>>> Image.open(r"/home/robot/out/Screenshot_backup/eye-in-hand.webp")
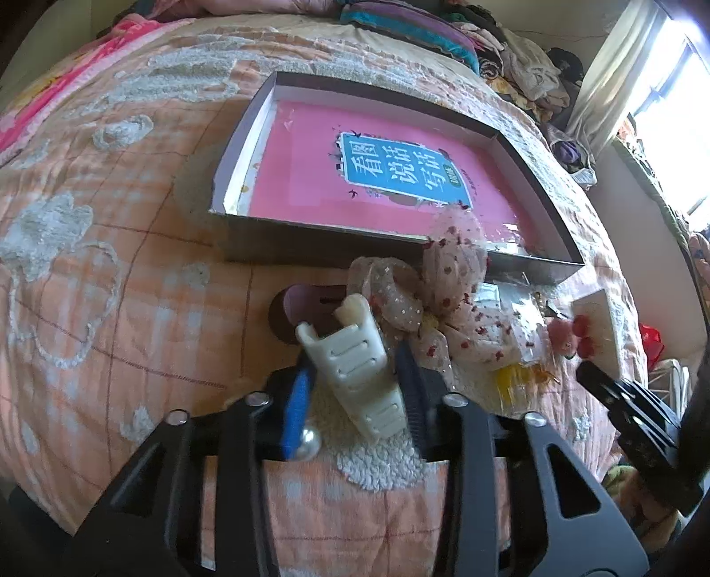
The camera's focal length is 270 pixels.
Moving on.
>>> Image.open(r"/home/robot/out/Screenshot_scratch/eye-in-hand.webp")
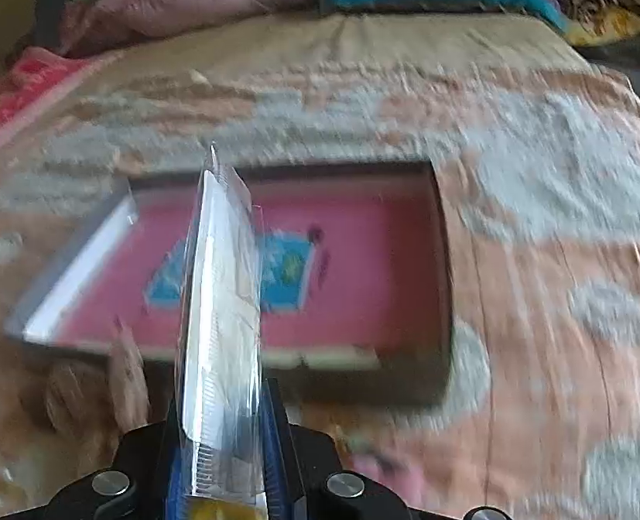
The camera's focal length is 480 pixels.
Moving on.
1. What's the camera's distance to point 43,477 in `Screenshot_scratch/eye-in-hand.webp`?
Looking through the camera, point 43,477 in `Screenshot_scratch/eye-in-hand.webp` is about 23.5 cm away.
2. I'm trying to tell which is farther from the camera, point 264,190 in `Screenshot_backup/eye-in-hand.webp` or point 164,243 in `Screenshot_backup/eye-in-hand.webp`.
Comparing point 164,243 in `Screenshot_backup/eye-in-hand.webp` and point 264,190 in `Screenshot_backup/eye-in-hand.webp`, the more distant object is point 264,190 in `Screenshot_backup/eye-in-hand.webp`.
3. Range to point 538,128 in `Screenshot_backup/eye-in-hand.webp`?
The distance from the camera to point 538,128 in `Screenshot_backup/eye-in-hand.webp` is 114.3 cm.
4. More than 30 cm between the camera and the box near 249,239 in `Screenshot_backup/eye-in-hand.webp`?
No
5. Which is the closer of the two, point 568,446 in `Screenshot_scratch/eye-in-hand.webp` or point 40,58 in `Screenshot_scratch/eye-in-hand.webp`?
In the depth comparison of point 568,446 in `Screenshot_scratch/eye-in-hand.webp` and point 40,58 in `Screenshot_scratch/eye-in-hand.webp`, the closer one is point 568,446 in `Screenshot_scratch/eye-in-hand.webp`.
